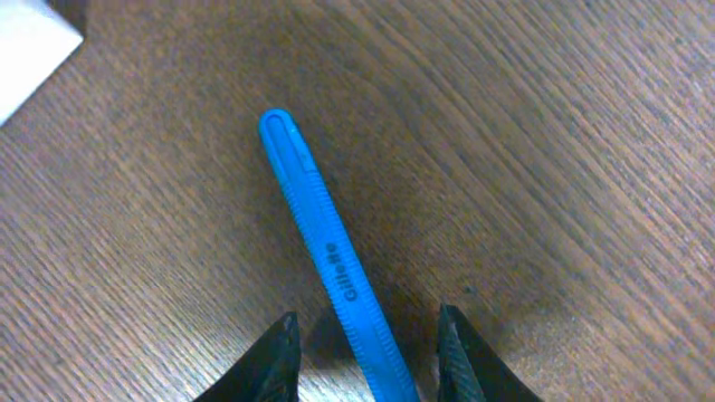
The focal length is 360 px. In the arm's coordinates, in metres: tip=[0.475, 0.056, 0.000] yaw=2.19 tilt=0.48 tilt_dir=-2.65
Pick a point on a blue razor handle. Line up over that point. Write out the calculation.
Blue razor handle: at (325, 239)
Spot straight below the gripper: (353, 333)
Offset right in the image ≈ -0.008 m
Offset up in the image ≈ 0.024 m
Image right, in the arm's axes = (cos(yaw), sin(yaw)) = (cos(2.19), sin(2.19)) = (-0.580, 0.814)
Image up, in the arm's axes = (-sin(yaw), cos(yaw)) = (-0.814, -0.580)
Move = offset right · image right + offset up · image up = -0.008 · (-0.580, 0.814) + 0.024 · (-0.814, -0.580) = (-0.015, -0.020) m
Goal = tip + move = (0.475, 0.056) + (-0.015, -0.020) = (0.460, 0.036) m
Distance to move = √((-0.015)² + (-0.020)²) = 0.025 m
Lined up before moving (within 0.02 m)? 0.025 ≥ 0.02, so no
